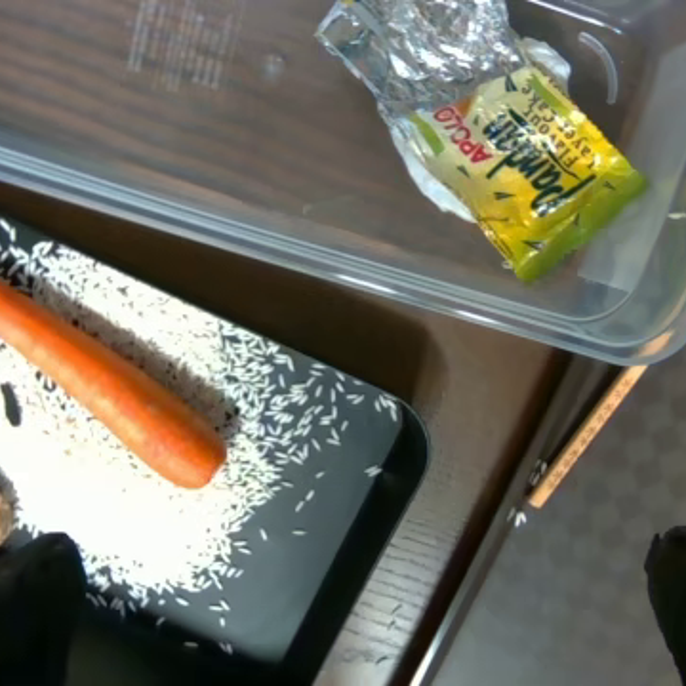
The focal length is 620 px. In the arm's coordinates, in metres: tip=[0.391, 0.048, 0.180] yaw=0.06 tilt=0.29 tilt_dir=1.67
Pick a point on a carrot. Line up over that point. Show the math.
Carrot: at (155, 422)
Going straight down, the gripper lands at: (371, 348)
Offset right in the image ≈ -0.091 m
Offset up in the image ≈ -0.028 m
Image right, in the arm's axes = (cos(yaw), sin(yaw)) = (cos(0.06), sin(0.06)) = (0.998, 0.060)
Image up, in the arm's axes = (-sin(yaw), cos(yaw)) = (-0.060, 0.998)
Move = offset right * image right + offset up * image up = -0.091 * (0.998, 0.060) + (-0.028) * (-0.060, 0.998) = (-0.089, -0.033) m
Target = tip + move = (0.391, 0.048) + (-0.089, -0.033) = (0.302, 0.015) m
Length of the move = sqrt((-0.089)^2 + (-0.033)^2) = 0.095 m
Lined up before the move (within 0.02 m)? 0.095 >= 0.02, so no
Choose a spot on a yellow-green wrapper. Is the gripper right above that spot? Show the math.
Yellow-green wrapper: at (513, 149)
Going straight down, the gripper lands at: (371, 348)
Offset right in the image ≈ 0.052 m
Offset up in the image ≈ 0.083 m
Image right, in the arm's axes = (cos(yaw), sin(yaw)) = (cos(0.06), sin(0.06)) = (0.998, 0.060)
Image up, in the arm's axes = (-sin(yaw), cos(yaw)) = (-0.060, 0.998)
Move = offset right * image right + offset up * image up = 0.052 * (0.998, 0.060) + 0.083 * (-0.060, 0.998) = (0.047, 0.086) m
Target = tip + move = (0.391, 0.048) + (0.047, 0.086) = (0.438, 0.134) m
Length of the move = sqrt(0.047^2 + 0.086^2) = 0.098 m
Lined up (within 0.02 m)? 0.098 >= 0.02, so no
